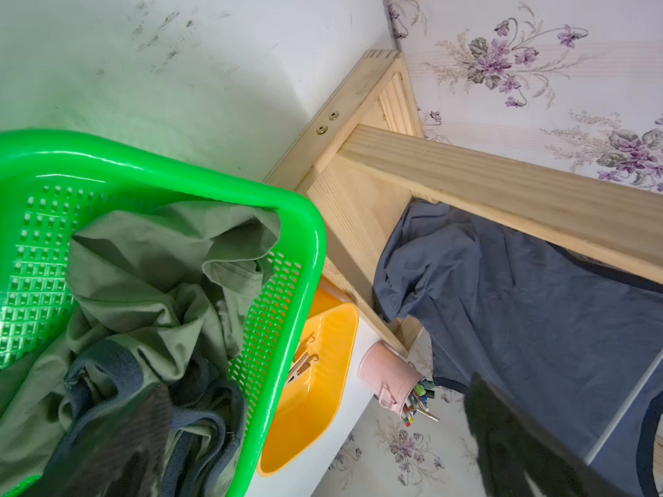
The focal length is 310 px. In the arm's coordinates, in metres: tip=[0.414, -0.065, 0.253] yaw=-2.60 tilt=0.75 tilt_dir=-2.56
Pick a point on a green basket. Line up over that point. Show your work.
Green basket: pixel (8, 304)
Where the gripper would land: (123, 193)
Error right in the picture ~ -0.089 m
Error up in the picture ~ -0.059 m
Picture right, in the arm's axes = (cos(yaw), sin(yaw)) = (cos(-2.60), sin(-2.60)) = (-0.857, -0.516)
Picture up, in the arm's axes = (-sin(yaw), cos(yaw)) = (0.516, -0.857)
Move = error right * picture right + error up * picture up = -0.089 * (-0.857, -0.516) + (-0.059) * (0.516, -0.857) = (0.046, 0.096) m
Goal = tip + move = (0.414, -0.065) + (0.046, 0.096) = (0.460, 0.031) m
Length of the move = sqrt(0.046**2 + 0.096**2) = 0.106 m
Lined up before the move (within 0.02 m)? 0.106 >= 0.02, so no
